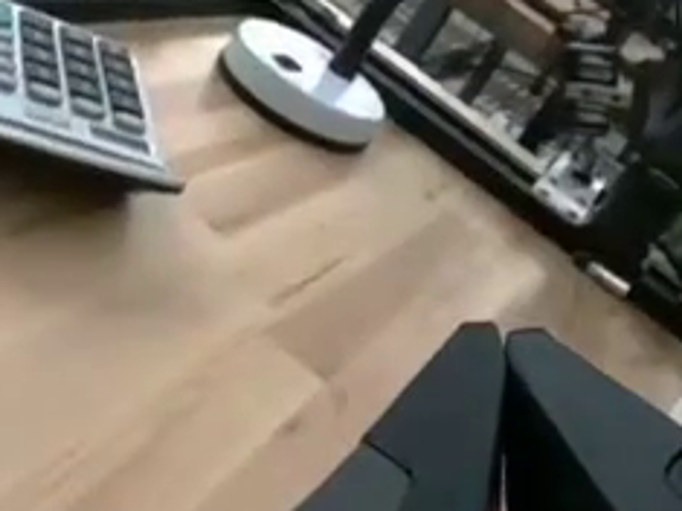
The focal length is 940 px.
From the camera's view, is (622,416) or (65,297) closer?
(622,416)

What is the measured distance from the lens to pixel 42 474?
1.059 feet

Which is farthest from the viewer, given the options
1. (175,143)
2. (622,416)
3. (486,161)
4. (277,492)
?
(486,161)

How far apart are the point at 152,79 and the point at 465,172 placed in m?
0.296

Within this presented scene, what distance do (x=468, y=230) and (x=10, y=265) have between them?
372mm

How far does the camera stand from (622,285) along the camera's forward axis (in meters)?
0.757

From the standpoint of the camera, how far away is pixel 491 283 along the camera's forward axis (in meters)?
0.633

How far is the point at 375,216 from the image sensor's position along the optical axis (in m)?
0.621

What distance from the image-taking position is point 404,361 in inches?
19.59

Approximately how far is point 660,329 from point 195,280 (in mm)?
427

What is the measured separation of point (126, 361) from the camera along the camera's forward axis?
38.8cm

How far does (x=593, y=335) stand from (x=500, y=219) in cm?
13.3

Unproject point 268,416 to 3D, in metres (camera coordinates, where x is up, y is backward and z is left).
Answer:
(-0.068, -0.406, 0.030)

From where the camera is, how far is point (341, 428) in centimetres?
42.5

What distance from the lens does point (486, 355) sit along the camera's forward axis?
0.096 metres

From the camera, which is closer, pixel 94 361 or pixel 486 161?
pixel 94 361

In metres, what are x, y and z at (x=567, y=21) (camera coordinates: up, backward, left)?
(0.461, -1.803, -0.448)

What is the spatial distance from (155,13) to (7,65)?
0.239 m

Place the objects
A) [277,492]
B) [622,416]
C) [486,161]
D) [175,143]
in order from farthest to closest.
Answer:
[486,161] > [175,143] > [277,492] > [622,416]

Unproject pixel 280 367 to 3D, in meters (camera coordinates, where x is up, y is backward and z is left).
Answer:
(-0.050, -0.437, 0.027)

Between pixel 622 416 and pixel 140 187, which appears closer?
pixel 622 416

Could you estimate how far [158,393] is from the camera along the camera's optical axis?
381 millimetres

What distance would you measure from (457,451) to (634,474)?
0.014 meters
